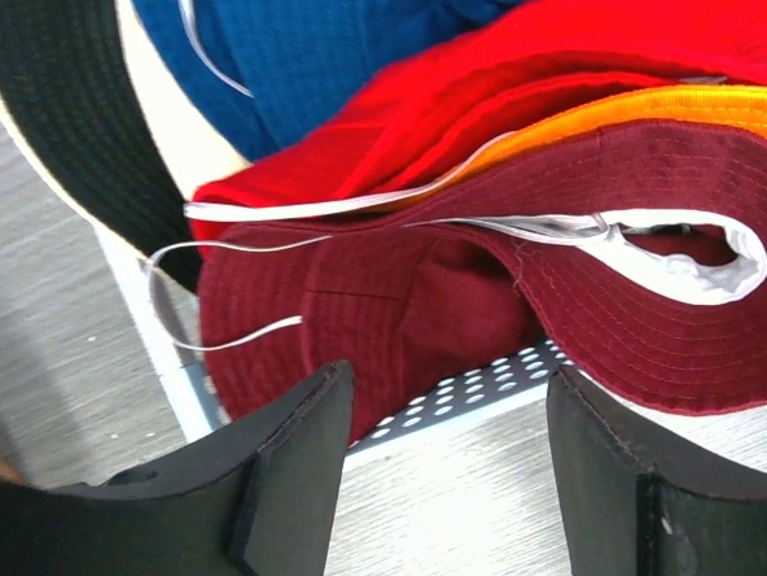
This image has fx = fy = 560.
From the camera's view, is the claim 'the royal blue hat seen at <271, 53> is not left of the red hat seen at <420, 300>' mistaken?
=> Yes.
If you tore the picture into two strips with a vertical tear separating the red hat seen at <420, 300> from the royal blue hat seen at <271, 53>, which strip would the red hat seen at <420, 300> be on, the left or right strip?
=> Right.
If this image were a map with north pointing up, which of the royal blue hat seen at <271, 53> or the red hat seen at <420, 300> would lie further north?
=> The royal blue hat.
